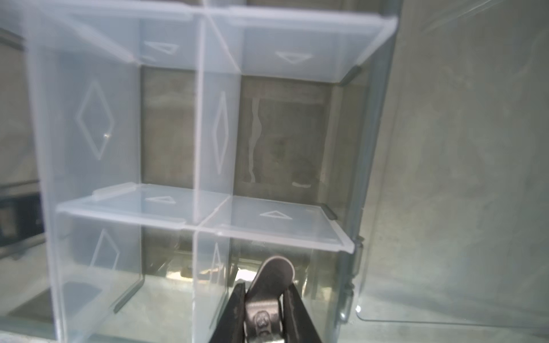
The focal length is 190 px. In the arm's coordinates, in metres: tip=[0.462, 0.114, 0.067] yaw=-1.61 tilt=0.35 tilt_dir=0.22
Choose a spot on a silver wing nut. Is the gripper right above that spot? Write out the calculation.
Silver wing nut: at (273, 273)
Where the gripper would land: (263, 294)
Error right in the picture ≈ 0.005 m
Error up in the picture ≈ 0.013 m
Picture right, in the arm's axes = (cos(yaw), sin(yaw)) = (cos(-1.61), sin(-1.61)) = (-0.039, -0.999)
Picture up, in the arm's axes = (-sin(yaw), cos(yaw)) = (0.999, -0.039)
Move = error right * picture right + error up * picture up = 0.005 * (-0.039, -0.999) + 0.013 * (0.999, -0.039) = (0.013, -0.006) m
Goal = tip + move = (0.462, 0.114) + (0.013, -0.006) = (0.475, 0.108) m
Length of the move = sqrt(0.013^2 + (-0.006)^2) = 0.014 m
Lined up (within 0.02 m)? 0.014 < 0.02, so yes
